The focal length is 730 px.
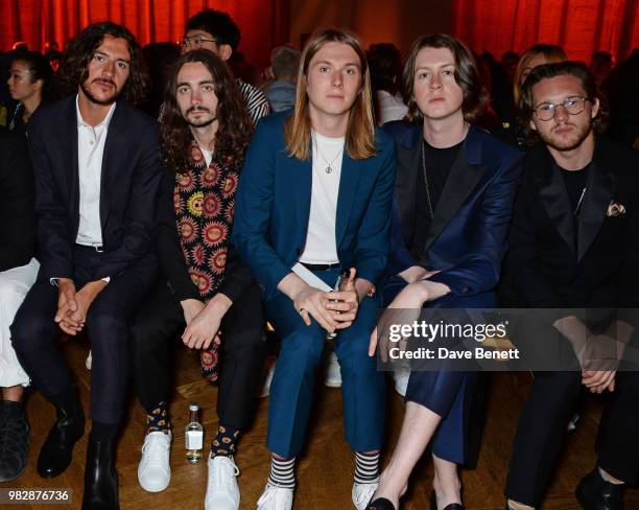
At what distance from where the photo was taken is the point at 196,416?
2625 millimetres

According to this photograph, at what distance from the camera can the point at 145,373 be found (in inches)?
96.1

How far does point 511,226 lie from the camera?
254 cm

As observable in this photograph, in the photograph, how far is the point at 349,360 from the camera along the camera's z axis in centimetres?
226

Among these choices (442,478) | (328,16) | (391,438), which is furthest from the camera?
(328,16)

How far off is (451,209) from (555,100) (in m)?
0.50

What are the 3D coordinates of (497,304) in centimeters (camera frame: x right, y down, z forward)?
(63, 18, 257)

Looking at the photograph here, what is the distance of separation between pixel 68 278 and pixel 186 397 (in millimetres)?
767

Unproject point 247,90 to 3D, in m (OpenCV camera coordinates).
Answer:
(-0.33, -0.77, 3.41)

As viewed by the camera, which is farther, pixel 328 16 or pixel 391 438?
pixel 328 16

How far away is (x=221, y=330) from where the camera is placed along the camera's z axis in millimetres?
2529

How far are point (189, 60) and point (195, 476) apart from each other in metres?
1.44

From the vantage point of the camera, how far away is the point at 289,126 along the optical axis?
2.47 metres

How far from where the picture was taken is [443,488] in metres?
2.31

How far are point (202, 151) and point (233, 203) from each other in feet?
0.71

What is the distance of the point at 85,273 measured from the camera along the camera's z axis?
103 inches

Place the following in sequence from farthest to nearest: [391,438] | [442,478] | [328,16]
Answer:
[328,16] > [391,438] > [442,478]

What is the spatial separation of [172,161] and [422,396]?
3.86 ft

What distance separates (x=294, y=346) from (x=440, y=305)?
0.50 metres

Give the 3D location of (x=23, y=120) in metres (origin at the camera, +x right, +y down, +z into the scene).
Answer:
(-1.62, -0.73, 3.98)

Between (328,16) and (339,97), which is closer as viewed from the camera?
(339,97)

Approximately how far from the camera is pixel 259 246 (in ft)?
8.00
